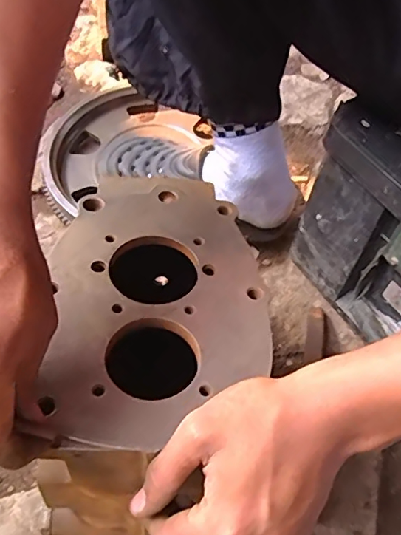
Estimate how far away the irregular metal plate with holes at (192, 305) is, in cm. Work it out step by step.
Endpoints: (154, 177), (154, 453)
Actual size: about 20.3 cm
Apparent size = 453 - 177 = 276 px
Focal length: about 500 px
Distance from the camera = focal length * actual size / apparent size = 500 * 20.3 / 276 = 36.8 cm
